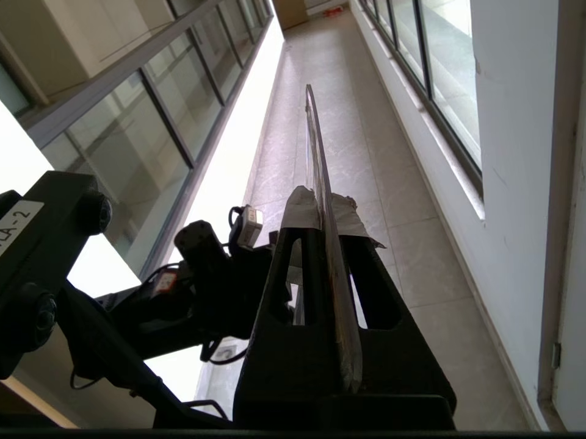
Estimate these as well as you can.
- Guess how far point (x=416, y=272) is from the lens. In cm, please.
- Approximately 198.1 centimetres
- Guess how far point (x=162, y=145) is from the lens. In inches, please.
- Approximately 85.1 inches
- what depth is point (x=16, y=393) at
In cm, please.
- Approximately 101.7 centimetres
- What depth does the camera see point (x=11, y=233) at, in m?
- Approximately 0.141 metres
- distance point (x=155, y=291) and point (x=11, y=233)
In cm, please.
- Approximately 44.4 centimetres
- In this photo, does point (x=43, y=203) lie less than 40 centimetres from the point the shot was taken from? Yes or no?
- Yes
